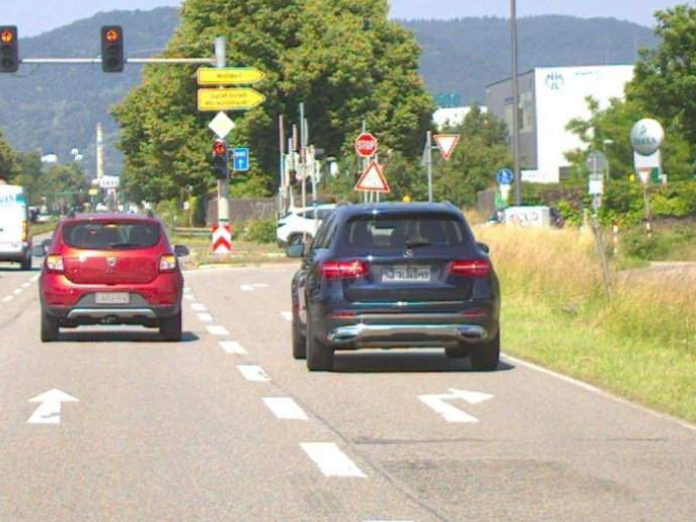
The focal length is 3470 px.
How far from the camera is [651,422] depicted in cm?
2538

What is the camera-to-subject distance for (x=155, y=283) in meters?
40.8

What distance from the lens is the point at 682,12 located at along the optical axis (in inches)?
2604

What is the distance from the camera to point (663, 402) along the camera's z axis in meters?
27.9

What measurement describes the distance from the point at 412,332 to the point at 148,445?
10043 mm

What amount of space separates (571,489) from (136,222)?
73.5 feet

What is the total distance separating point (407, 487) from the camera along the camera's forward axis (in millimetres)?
19400

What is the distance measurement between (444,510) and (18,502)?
2.23 metres

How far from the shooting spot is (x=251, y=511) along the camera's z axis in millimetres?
17527

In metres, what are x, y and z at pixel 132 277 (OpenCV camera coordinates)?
(-2.54, 0.19, 40.87)

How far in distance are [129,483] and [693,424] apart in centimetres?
677

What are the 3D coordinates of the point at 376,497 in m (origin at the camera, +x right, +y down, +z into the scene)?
(0.15, 1.25, 18.61)

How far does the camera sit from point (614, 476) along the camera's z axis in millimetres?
19881

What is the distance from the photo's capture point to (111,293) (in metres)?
40.8

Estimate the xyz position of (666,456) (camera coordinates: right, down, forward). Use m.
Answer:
(1.98, 1.21, 21.76)

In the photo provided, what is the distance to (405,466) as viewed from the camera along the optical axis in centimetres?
2081
